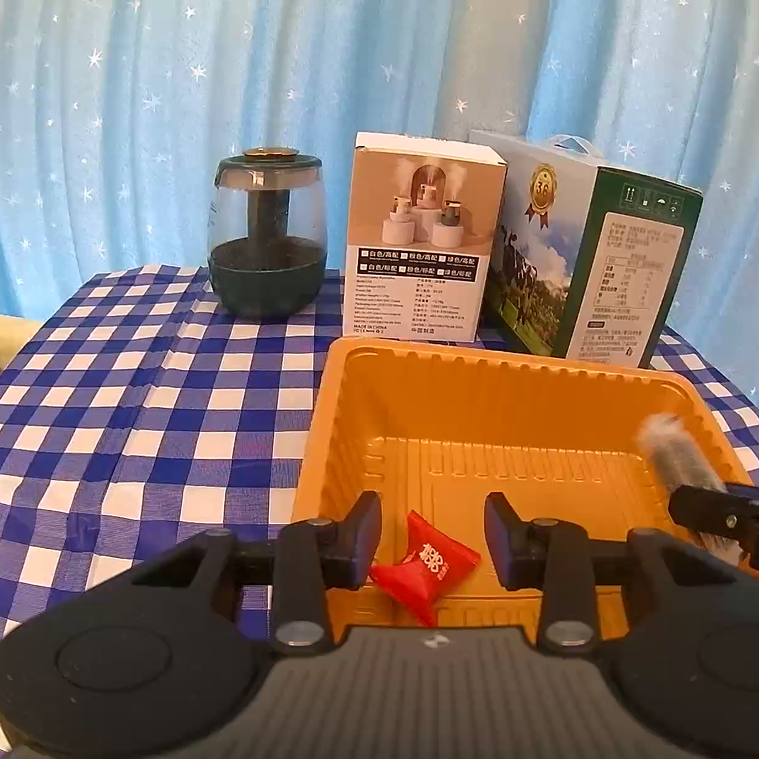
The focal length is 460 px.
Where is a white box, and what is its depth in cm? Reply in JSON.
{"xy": [422, 246], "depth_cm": 39.7}
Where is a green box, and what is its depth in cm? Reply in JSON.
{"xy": [595, 264], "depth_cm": 34.7}
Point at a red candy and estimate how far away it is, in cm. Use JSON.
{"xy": [425, 564], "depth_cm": 21.6}
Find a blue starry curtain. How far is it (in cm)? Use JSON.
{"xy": [108, 124], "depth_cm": 54.9}
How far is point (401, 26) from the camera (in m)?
0.538
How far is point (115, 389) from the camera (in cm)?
31.8
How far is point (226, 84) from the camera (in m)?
0.534
